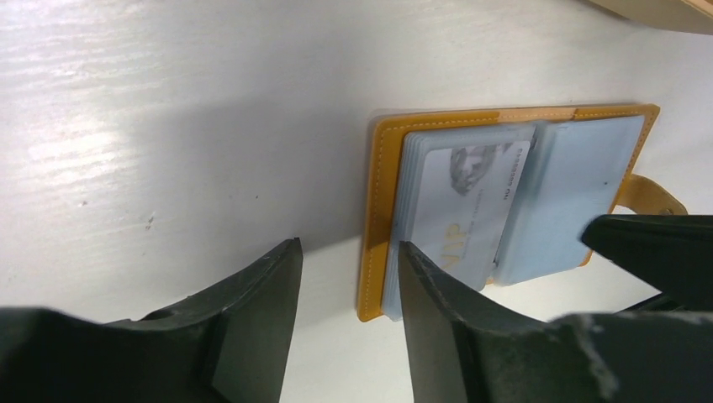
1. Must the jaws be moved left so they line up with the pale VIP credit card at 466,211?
No
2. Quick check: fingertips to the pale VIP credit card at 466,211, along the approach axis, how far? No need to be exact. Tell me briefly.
Around 0.02 m to go.
